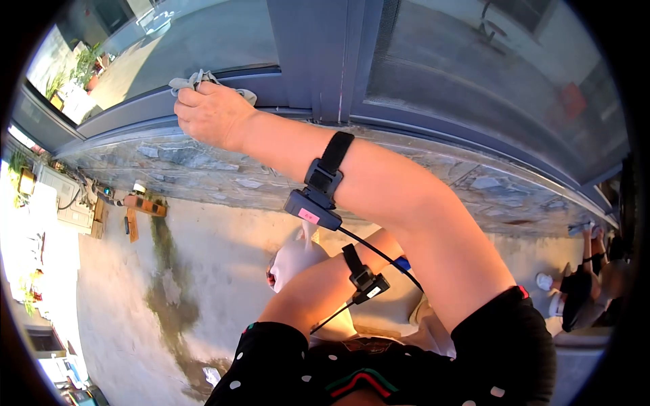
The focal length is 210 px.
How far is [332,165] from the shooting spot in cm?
20.5

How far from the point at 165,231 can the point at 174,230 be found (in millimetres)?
74

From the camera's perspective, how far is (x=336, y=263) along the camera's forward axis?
34.5cm

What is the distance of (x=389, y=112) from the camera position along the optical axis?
0.264 metres

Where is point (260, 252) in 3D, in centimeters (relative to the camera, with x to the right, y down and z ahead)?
(-24.8, 20.4, 85.6)

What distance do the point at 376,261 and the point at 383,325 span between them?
0.642 m

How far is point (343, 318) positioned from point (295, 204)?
31.8 centimetres

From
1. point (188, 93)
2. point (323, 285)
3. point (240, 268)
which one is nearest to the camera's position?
point (188, 93)

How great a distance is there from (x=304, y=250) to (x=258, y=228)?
55.2 cm

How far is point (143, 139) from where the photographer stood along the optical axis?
1.120ft

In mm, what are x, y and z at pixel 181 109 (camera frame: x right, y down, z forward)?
(-182, -127, 211)

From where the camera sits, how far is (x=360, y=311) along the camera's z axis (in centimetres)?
78.7

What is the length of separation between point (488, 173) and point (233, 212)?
3.095 feet

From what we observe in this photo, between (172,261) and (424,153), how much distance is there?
1.138 m

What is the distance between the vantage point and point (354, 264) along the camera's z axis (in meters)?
0.318

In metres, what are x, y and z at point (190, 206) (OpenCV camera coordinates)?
(-0.645, 0.009, 0.908)

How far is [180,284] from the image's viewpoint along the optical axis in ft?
2.722

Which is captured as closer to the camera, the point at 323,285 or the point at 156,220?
the point at 323,285

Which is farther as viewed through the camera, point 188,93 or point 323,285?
point 323,285

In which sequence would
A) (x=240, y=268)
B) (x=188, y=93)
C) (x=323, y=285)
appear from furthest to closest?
(x=240, y=268) → (x=323, y=285) → (x=188, y=93)

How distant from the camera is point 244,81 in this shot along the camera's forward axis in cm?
23.7

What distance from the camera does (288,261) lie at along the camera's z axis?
1.239 feet
